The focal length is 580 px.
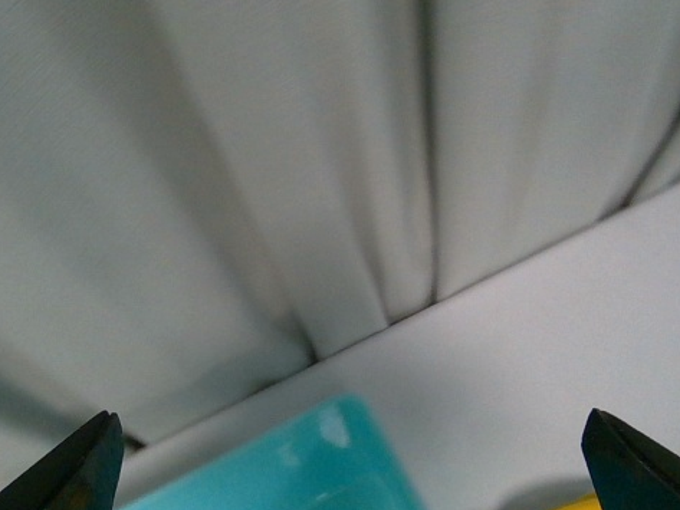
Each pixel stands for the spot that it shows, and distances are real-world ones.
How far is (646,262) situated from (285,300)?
10.31 inches

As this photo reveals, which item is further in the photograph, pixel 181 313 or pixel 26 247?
pixel 181 313

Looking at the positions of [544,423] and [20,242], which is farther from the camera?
[544,423]

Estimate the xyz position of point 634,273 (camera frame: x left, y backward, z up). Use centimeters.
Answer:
(-20.5, -41.7, -1.4)

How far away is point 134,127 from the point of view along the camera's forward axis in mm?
221

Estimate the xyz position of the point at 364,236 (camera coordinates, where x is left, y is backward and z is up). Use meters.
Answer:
(-0.013, -0.320, 0.010)

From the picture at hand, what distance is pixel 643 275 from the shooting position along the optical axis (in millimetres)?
415

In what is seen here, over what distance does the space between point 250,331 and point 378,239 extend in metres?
0.095

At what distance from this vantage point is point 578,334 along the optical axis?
15.66 inches

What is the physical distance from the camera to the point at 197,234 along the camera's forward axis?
27.4 cm

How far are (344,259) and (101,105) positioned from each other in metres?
0.156

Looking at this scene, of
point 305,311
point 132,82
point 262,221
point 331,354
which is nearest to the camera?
point 132,82

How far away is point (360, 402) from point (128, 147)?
16.4 cm

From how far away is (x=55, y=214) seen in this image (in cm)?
21.8

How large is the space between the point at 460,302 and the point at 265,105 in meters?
0.261

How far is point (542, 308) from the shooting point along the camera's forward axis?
414mm

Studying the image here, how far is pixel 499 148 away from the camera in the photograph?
0.312 metres

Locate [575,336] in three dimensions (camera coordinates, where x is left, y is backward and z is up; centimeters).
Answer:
(-15.8, -39.7, -5.6)

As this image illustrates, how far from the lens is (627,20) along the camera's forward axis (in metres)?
0.280

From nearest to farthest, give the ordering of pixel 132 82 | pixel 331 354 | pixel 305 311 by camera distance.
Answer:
pixel 132 82, pixel 305 311, pixel 331 354

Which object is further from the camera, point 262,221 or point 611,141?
point 611,141

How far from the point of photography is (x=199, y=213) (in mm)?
267

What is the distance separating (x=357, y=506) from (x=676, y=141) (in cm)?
32.0
